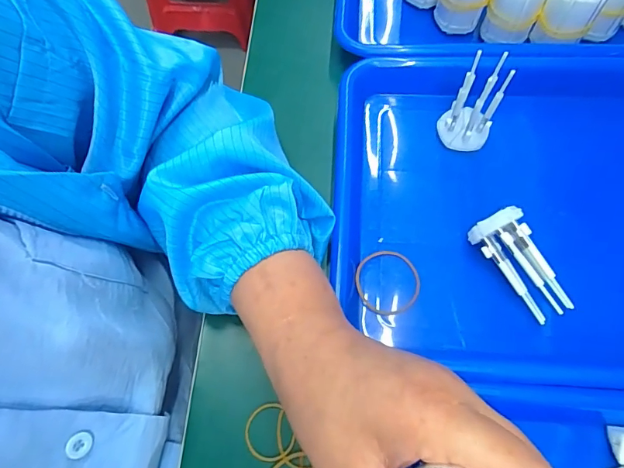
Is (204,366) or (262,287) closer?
(262,287)

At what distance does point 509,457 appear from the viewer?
0.159 metres

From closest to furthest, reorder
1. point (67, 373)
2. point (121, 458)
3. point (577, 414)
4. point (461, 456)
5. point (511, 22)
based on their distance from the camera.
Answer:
point (461, 456), point (67, 373), point (121, 458), point (577, 414), point (511, 22)

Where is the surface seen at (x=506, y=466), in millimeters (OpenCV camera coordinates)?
(70, 83, 158)

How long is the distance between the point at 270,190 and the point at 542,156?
0.876ft

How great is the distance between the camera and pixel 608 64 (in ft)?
1.141

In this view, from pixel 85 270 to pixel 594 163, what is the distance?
1.321ft

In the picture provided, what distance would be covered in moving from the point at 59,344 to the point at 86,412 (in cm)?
4.8

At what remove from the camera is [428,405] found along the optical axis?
0.559ft

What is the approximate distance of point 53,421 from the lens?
202 mm

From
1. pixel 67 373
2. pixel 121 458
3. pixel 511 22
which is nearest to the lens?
pixel 67 373

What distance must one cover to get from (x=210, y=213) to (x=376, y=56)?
0.662 feet

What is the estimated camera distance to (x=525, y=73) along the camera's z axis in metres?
0.355

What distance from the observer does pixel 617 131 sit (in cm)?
37.0

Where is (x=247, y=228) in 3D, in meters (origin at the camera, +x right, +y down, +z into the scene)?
(-0.036, -0.003, 0.245)

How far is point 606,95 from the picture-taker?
1.177 ft

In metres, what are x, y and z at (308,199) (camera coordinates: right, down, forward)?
(-0.003, -0.023, 0.287)

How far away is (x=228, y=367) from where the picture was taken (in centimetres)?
31.4

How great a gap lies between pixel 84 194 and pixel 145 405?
4.67 inches

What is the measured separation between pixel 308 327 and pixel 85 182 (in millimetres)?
130

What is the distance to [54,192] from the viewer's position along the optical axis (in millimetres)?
197

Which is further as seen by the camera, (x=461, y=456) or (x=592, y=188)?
(x=592, y=188)

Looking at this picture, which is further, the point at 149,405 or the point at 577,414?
the point at 577,414
